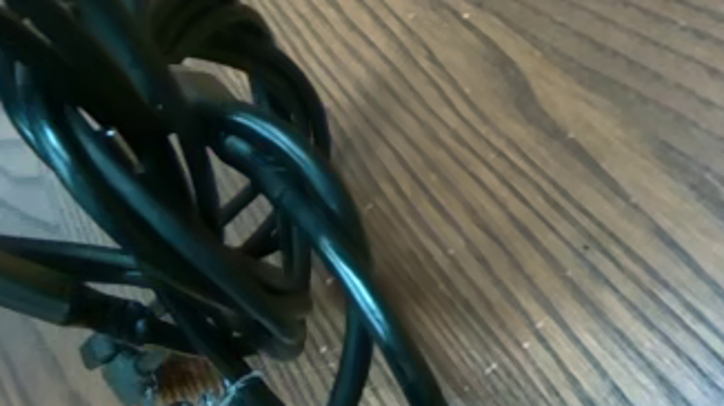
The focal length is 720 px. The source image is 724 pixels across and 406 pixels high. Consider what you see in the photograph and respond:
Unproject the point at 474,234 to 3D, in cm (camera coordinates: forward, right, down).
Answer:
(18.6, 2.8, 0.8)

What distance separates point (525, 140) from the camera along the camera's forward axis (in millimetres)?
190

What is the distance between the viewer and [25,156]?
0.313 metres

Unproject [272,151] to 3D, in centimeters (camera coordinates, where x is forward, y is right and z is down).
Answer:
(11.9, -1.5, -0.9)

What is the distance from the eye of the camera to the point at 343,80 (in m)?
0.232

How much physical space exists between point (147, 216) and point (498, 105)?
0.116 meters

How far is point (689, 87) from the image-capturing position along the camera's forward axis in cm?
17.3

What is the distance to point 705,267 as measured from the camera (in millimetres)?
156

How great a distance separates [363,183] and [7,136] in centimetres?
20.5

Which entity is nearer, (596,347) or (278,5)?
(596,347)

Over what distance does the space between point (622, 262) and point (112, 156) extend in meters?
0.114

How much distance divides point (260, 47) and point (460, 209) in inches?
2.62

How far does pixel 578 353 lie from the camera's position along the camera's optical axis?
0.162 metres

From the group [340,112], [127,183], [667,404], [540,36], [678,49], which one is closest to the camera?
[127,183]

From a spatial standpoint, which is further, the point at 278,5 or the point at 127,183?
the point at 278,5

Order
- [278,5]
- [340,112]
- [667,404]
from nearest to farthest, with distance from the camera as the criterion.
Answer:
[667,404], [340,112], [278,5]

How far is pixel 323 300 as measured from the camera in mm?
202

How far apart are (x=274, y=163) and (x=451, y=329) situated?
0.262ft

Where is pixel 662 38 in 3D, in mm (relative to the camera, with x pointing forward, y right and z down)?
(181, 75, -41)

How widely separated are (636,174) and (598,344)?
41 millimetres

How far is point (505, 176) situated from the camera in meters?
0.188

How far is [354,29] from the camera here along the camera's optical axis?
23.8 centimetres

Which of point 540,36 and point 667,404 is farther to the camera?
point 540,36
